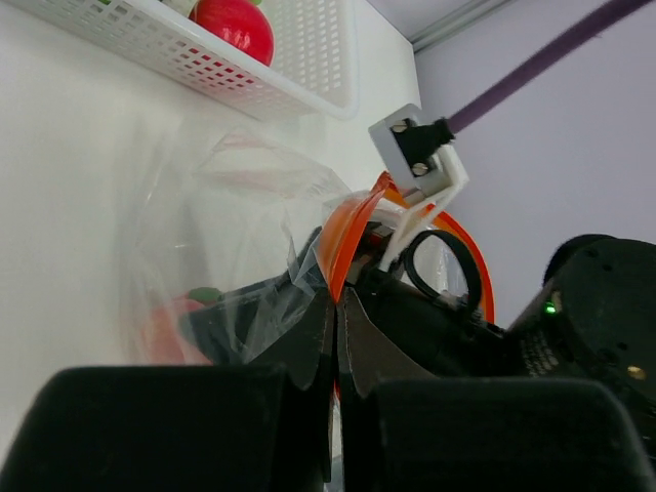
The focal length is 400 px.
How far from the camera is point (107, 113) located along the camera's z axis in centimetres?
31.1

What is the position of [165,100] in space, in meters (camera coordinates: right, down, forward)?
(-0.149, -0.129, 0.353)

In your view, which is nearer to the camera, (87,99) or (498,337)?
(498,337)

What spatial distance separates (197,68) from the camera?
0.326m

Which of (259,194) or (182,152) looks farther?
(259,194)

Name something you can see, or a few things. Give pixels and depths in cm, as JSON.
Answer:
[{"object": "zip-top bag", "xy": [206, 227], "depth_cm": 36.0}]

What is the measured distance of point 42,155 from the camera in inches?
10.69

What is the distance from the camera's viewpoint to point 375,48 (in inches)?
27.13

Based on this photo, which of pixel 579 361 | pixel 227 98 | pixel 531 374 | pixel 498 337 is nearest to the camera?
pixel 579 361

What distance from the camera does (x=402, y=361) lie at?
8.4 cm

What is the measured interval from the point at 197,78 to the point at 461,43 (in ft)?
2.102

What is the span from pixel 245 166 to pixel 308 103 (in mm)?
99

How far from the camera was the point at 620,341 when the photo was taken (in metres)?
0.105

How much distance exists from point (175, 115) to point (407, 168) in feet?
0.891

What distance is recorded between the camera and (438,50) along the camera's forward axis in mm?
830

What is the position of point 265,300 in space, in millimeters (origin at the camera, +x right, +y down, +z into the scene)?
(-32, 25, 189)

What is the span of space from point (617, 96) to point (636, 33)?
97mm

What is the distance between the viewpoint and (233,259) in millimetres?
375
